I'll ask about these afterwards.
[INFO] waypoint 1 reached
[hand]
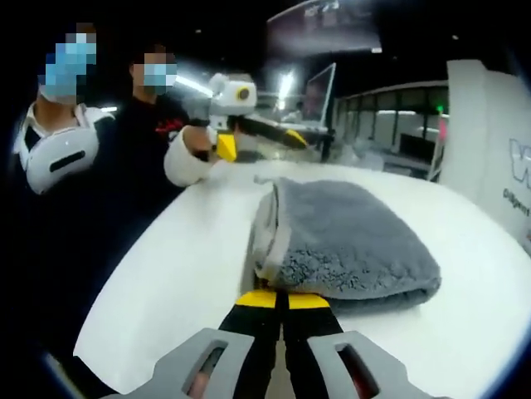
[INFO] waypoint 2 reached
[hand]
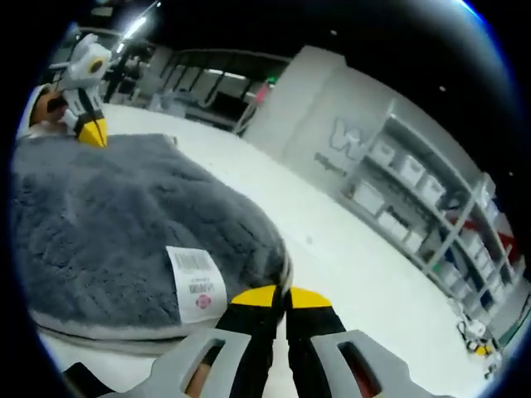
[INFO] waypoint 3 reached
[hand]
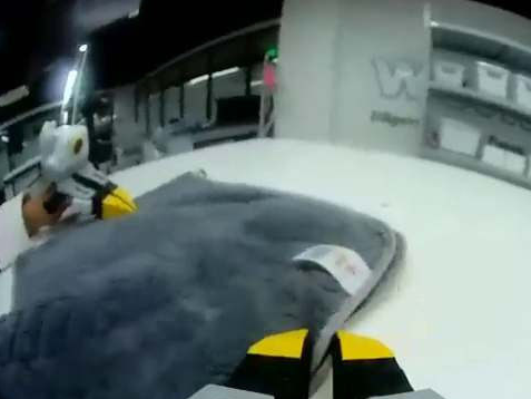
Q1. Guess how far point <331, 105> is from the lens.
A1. 239.2 cm

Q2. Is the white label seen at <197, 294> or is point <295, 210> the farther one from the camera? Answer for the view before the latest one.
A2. point <295, 210>

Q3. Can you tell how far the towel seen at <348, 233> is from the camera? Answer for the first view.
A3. 12.9 cm

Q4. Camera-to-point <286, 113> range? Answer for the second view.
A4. 238.4 cm

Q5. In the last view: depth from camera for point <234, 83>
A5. 365.8 cm

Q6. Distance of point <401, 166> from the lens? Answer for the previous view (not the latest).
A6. 153.3 cm

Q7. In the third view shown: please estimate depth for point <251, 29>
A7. 308.6 cm

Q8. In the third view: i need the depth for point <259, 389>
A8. 5.8 cm

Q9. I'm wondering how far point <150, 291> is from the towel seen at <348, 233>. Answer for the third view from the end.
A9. 18.9 cm

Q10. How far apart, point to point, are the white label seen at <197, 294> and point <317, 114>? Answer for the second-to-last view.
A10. 265.4 cm

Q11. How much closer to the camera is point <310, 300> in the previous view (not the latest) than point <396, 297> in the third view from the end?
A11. 3.9 cm

